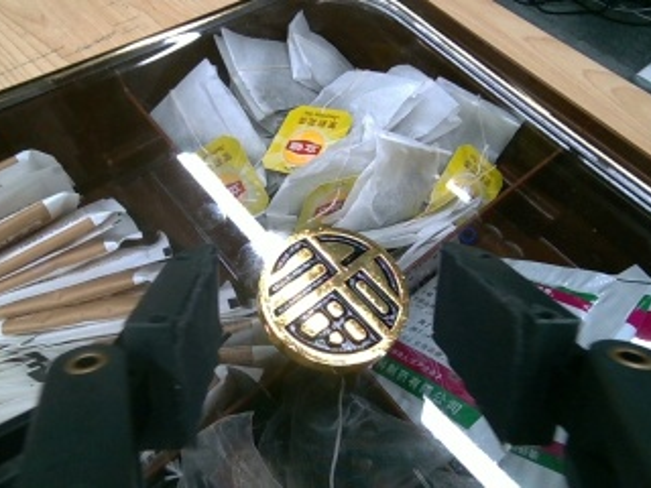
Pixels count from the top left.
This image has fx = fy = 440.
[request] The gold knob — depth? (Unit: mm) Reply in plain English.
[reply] The depth at the gold knob is 92 mm.
